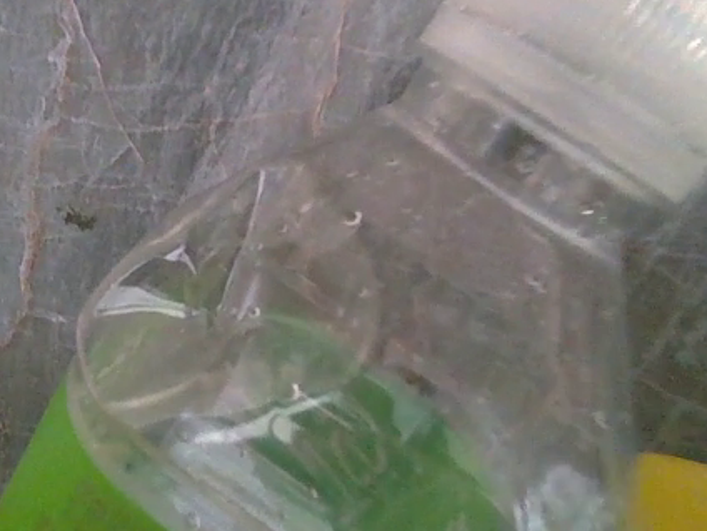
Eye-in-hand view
Tell me which way, left or right, the TCP should go for the green-labelled bottle at pixel (364, 396). Tell me briefly.

Easy: right.

